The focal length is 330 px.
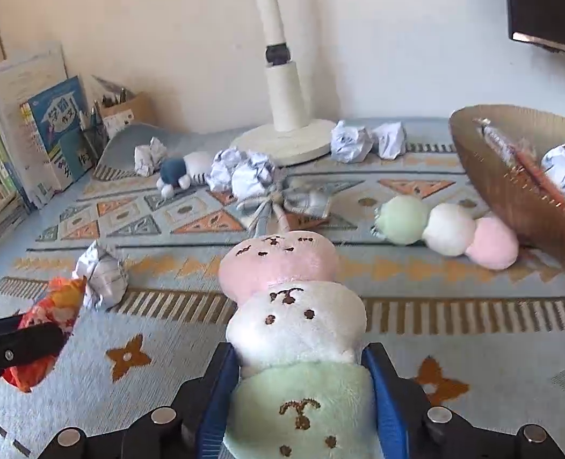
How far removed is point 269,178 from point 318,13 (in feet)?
1.024

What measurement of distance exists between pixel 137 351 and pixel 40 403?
0.101 meters

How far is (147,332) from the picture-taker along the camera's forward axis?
0.224 m

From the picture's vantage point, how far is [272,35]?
40.3cm

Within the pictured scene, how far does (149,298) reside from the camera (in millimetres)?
255

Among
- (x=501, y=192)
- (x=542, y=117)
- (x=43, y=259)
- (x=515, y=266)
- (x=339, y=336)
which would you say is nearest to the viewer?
(x=339, y=336)

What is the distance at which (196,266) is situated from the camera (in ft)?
0.910

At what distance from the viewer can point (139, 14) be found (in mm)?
474

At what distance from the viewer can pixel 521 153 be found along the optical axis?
8.89 inches

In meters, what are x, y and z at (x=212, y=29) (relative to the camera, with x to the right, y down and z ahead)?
(-0.119, -0.338, 0.474)

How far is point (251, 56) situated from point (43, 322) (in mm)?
485

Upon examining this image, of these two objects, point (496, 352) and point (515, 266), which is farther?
point (515, 266)

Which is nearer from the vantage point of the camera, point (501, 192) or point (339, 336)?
point (339, 336)

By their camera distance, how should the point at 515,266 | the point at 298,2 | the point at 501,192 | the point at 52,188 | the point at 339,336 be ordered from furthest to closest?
the point at 52,188
the point at 298,2
the point at 515,266
the point at 501,192
the point at 339,336

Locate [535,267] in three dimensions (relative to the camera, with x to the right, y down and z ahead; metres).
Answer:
(0.195, 0.024, 0.200)

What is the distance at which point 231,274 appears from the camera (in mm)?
154

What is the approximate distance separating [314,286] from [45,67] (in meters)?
0.739

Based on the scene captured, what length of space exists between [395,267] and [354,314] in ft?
0.426

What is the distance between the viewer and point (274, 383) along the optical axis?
3.77 inches

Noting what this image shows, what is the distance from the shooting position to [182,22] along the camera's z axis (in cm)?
47.4

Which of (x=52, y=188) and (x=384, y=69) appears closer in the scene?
(x=384, y=69)

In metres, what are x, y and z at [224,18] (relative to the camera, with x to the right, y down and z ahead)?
(-0.098, -0.349, 0.460)

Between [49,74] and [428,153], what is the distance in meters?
0.728
